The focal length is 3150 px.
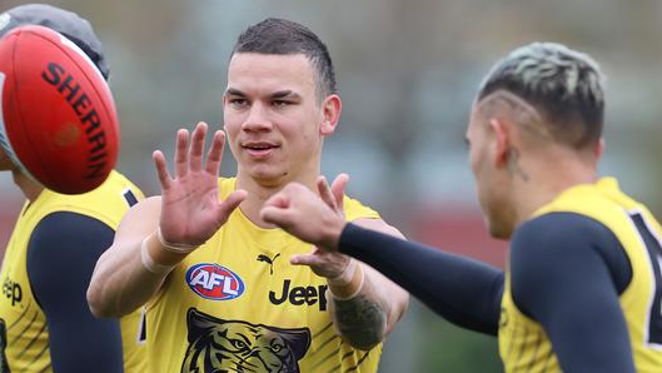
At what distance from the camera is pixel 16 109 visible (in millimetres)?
12243

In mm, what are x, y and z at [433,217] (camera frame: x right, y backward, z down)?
(2224, -68174, 665)

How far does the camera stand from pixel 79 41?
13.8 meters

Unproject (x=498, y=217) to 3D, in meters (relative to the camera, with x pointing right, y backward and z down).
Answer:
(0.57, -10.62, 0.10)

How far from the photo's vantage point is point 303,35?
517 inches

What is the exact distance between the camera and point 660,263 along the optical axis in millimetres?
10212

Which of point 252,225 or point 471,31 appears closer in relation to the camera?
point 252,225

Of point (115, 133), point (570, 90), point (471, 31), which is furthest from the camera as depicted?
point (471, 31)

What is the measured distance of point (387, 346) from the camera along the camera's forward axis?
5720cm

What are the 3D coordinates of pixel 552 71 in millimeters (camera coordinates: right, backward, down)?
(738, -10482, -382)

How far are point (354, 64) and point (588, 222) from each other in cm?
5207

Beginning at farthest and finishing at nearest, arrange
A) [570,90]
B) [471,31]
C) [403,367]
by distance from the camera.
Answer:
[471,31] → [403,367] → [570,90]

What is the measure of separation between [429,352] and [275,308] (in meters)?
37.7

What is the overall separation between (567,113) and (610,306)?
0.91 metres

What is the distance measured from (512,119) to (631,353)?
1095 millimetres

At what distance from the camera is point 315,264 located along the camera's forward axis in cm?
1159

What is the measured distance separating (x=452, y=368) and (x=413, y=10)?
14.9 metres

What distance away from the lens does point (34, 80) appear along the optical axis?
1223cm

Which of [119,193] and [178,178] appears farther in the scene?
[119,193]

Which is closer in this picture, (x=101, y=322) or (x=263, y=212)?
(x=263, y=212)

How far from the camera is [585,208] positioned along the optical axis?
33.3ft

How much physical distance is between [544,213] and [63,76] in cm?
284

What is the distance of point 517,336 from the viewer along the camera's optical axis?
10487 millimetres
